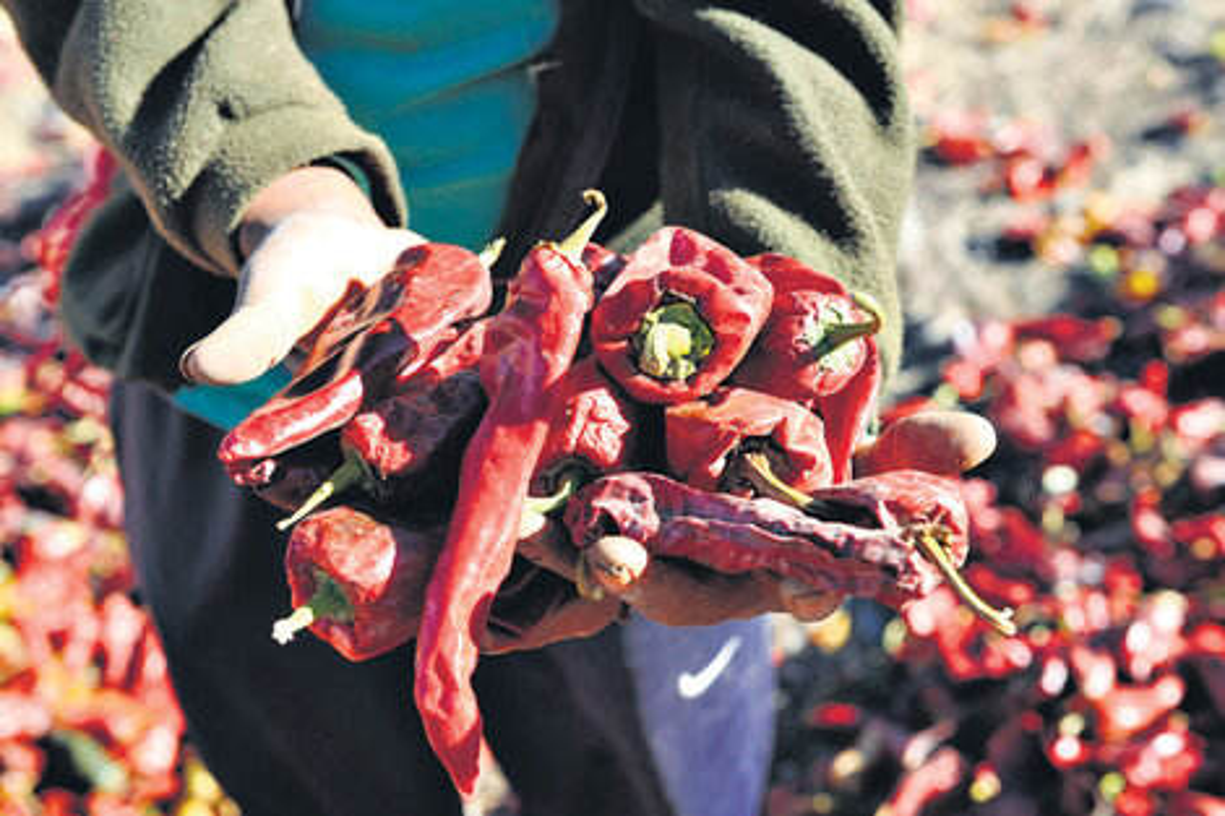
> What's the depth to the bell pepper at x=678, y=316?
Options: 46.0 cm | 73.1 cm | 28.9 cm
73.1 cm
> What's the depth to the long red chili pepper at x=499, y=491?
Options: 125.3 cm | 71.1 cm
71.1 cm
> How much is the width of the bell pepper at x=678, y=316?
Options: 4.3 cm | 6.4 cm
6.4 cm
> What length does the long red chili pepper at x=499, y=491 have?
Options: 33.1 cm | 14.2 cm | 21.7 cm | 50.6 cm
21.7 cm
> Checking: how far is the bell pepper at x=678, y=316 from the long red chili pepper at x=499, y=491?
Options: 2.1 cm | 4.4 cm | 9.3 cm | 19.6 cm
9.3 cm
